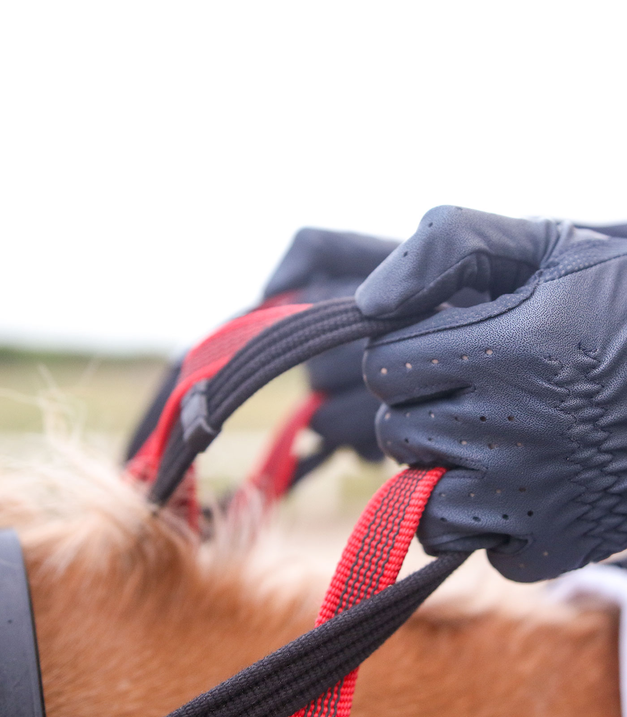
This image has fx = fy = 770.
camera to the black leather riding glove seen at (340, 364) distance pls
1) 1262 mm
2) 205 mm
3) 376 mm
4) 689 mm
3
